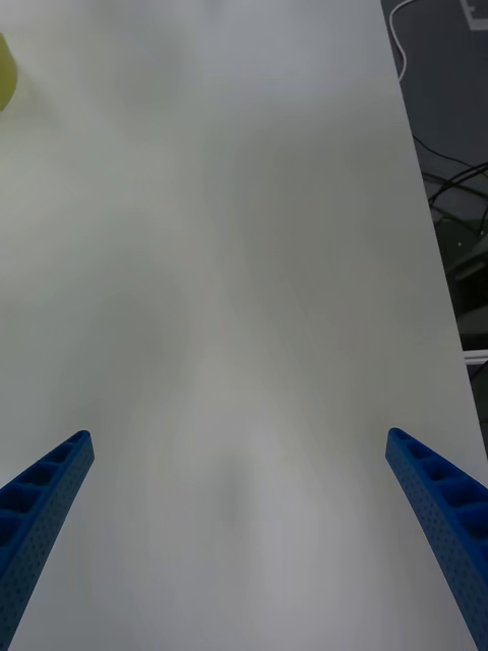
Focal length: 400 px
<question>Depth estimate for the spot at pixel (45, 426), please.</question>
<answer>The depth is 13.0 inches.</answer>
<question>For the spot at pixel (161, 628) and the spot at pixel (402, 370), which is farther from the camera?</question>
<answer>I'd go with the spot at pixel (402, 370).</answer>
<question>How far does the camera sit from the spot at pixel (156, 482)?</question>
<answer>12.5 inches, roughly.</answer>
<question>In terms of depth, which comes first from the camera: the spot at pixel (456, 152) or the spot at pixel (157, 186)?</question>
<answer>I'd say the spot at pixel (157, 186).</answer>
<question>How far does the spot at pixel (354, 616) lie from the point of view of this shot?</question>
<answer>The camera is 11.4 inches from the spot at pixel (354, 616).</answer>
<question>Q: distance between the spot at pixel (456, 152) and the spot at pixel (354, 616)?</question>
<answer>Straight line: 61.9 inches.</answer>
